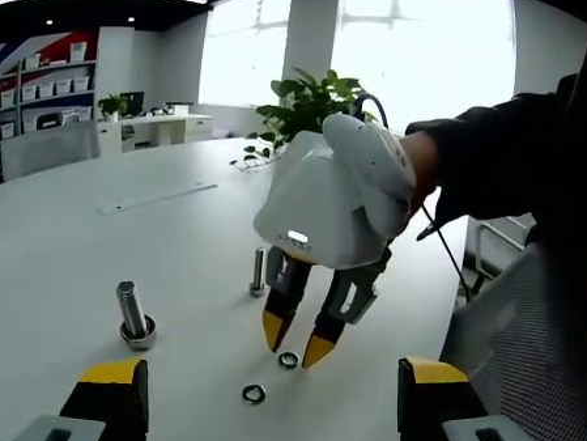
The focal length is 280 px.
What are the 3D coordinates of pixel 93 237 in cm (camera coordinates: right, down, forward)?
(-32.5, 2.1, 36.8)

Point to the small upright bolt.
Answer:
(259,272)

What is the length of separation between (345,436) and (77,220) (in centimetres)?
54.1

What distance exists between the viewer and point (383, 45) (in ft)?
8.184

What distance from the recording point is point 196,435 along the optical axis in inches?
5.83

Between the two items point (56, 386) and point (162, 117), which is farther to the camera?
point (162, 117)

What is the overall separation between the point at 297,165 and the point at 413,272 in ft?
1.230

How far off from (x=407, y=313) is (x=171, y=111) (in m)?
3.723

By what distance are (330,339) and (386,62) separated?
3134 mm

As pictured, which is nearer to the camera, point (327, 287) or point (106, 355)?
point (106, 355)

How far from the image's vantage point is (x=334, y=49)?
9.155ft

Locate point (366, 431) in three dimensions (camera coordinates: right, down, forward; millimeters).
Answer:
(66, 169, 173)

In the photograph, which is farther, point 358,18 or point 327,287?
point 358,18

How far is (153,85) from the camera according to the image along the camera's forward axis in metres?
4.664

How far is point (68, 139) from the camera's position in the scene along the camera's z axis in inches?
34.85

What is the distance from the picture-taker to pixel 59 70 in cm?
277.9

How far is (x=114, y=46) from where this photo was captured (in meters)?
3.541

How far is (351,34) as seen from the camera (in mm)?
2645
